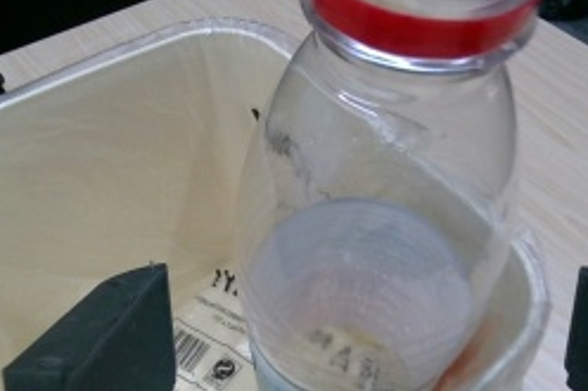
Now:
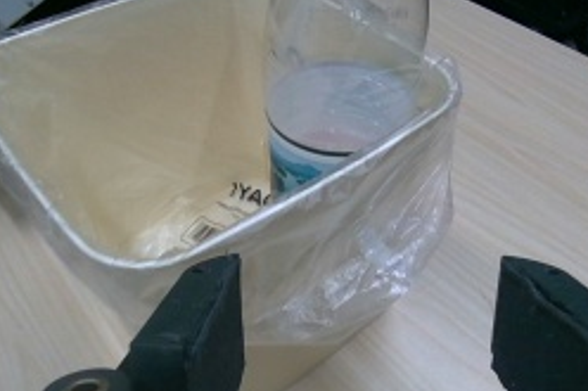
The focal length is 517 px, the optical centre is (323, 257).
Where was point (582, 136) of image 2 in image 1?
out of view
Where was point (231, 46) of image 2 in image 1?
[207, 123]
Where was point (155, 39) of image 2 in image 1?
[95, 130]
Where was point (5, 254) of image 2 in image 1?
out of view
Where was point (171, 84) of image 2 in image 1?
[125, 179]
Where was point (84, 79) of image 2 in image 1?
out of view
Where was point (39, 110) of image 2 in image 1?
out of view
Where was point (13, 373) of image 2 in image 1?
out of view
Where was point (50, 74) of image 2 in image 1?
out of view
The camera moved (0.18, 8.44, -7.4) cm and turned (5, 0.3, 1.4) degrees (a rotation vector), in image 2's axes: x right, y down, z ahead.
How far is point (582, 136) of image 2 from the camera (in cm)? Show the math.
Match in image 1: out of view, so can't triangulate
Estimated depth ~ 41.1 cm
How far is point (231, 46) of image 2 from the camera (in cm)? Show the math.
Match in image 1: (207, 123)
Lens distortion: small
Corrected for the turn = (207, 123) rotated by (-5, -0.3, -1.4) degrees = (204, 173)
Parallax in y = 173 - 46 = 127 px
Pixels from centre = 173 - 257 = -84 px
Depth = (focal length * move down - pixels from centre * move ahead) / parallax = (517 * 8.44 - (-84) * (-7.4)) / 127 = (4363.48 - 621.6) / 127 = 3741.88 / 127 = 29.5 cm
